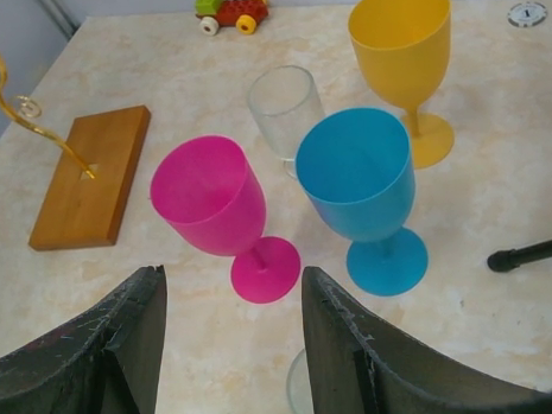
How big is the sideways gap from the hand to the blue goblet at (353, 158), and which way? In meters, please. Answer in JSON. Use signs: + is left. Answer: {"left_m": -0.091}
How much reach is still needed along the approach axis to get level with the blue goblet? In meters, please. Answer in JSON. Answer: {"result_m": 0.210}
